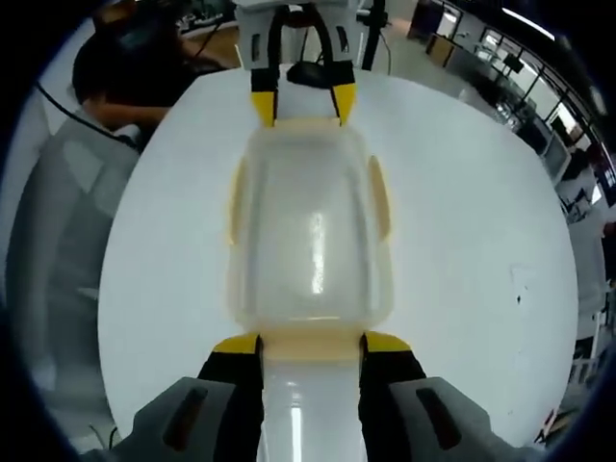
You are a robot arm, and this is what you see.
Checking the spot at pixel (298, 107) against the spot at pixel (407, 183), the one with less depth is the spot at pixel (407, 183).
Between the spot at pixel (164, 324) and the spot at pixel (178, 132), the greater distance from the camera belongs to the spot at pixel (178, 132).
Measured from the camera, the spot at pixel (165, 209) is 19.2 centimetres away.
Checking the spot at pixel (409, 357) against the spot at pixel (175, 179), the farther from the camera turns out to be the spot at pixel (175, 179).
